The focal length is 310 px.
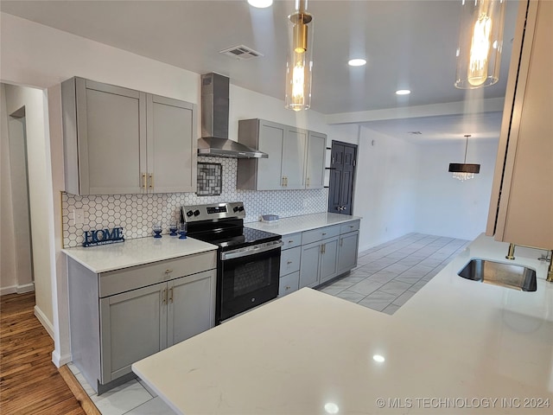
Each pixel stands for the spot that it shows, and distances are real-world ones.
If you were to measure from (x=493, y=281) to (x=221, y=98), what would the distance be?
2973mm

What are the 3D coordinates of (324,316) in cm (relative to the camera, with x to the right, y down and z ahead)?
(22, 49, 139)

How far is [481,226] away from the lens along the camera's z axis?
7.76 meters

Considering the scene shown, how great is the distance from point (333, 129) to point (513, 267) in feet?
11.0

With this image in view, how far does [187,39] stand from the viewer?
2279 mm

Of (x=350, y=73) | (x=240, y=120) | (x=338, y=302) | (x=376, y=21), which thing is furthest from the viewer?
(x=240, y=120)

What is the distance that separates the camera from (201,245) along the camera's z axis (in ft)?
8.76

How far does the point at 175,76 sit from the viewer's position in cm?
293

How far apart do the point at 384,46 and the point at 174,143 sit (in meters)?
1.82

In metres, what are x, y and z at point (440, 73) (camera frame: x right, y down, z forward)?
(1.47, -1.20, 2.76)

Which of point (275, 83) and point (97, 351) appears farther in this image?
point (275, 83)

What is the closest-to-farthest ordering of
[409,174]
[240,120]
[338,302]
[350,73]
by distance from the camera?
[338,302] → [350,73] → [240,120] → [409,174]

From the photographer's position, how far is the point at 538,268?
2336mm

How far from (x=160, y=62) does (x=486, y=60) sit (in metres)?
2.67

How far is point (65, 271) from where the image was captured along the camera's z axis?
2430mm

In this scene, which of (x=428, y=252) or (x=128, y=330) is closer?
(x=128, y=330)

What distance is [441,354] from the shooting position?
3.72ft

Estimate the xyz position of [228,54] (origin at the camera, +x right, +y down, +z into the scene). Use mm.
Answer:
(-394, -1258, 2529)

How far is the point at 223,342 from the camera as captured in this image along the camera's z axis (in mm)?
1148

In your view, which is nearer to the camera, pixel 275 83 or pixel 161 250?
pixel 161 250

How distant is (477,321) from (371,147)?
5.21m

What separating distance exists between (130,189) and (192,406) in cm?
193

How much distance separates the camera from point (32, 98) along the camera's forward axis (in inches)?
108
